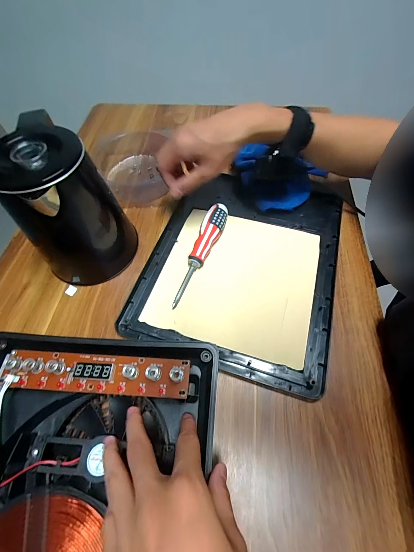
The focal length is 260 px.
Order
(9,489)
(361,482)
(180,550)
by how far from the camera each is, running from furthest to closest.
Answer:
(361,482)
(9,489)
(180,550)

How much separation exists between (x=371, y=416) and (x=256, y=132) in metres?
0.368

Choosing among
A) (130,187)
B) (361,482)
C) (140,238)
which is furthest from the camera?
(130,187)

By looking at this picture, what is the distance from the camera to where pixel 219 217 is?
15.90 inches

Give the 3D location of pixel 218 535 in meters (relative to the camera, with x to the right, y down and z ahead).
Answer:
(0.007, 0.155, 0.152)

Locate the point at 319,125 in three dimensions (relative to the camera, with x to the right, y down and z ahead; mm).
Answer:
(152, -203, 345)

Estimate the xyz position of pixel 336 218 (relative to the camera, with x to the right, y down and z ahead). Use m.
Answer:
(0.222, -0.100, 0.440)

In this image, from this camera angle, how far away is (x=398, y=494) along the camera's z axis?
0.261m

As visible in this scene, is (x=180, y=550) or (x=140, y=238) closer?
(x=180, y=550)

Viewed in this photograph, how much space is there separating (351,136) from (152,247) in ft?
1.110

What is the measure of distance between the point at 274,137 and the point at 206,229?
15.6cm

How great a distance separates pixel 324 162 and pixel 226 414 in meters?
0.379

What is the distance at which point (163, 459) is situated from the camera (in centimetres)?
24.3

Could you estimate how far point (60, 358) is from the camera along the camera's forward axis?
0.959 ft

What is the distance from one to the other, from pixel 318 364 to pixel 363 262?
0.612 feet

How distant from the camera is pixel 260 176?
0.392 metres

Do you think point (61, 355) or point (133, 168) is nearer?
point (61, 355)

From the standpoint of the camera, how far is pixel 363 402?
301 mm

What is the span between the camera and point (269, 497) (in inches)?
10.28

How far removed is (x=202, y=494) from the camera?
0.555 ft

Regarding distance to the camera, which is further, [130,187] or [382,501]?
[130,187]

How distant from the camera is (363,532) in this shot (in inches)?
9.76

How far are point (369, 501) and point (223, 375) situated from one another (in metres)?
0.188
